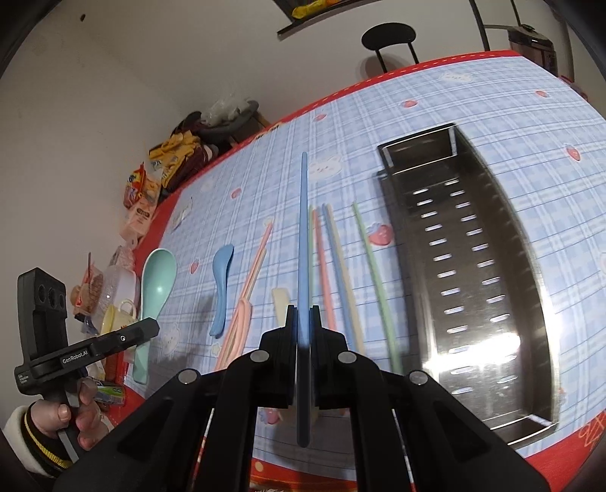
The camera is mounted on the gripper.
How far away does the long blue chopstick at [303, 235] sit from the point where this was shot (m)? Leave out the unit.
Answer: 0.197
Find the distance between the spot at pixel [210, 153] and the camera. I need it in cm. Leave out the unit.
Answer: 85.8
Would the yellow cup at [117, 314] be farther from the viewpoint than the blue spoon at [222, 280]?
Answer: Yep.
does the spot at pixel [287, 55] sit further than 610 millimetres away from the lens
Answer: Yep.
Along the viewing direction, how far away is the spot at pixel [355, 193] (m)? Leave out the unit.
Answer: 0.263
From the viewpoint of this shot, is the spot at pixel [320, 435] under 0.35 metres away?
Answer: Yep.
